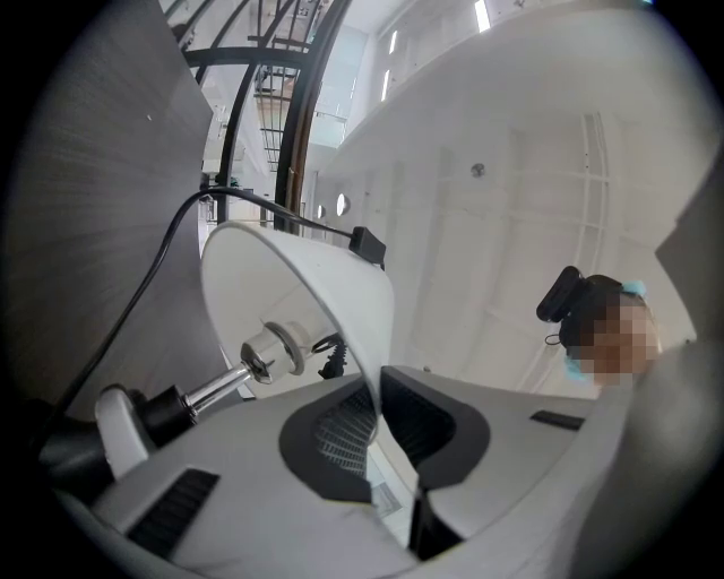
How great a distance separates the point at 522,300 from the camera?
1.894m

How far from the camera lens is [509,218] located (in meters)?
1.909

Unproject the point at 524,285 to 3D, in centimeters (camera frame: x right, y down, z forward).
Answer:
(220.6, -2.7, 185.4)

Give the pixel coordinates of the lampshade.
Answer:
(304, 283)

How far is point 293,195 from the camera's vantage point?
20.17 inches

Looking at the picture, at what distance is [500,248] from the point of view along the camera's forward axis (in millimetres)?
2124

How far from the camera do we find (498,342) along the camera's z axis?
7.310ft

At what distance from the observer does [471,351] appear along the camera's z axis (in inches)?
105.68

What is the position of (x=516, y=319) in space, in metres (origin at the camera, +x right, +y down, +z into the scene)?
(2.193, 0.466, 1.972)

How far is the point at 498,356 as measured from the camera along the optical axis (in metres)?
2.217

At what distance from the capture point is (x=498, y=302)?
7.341 ft
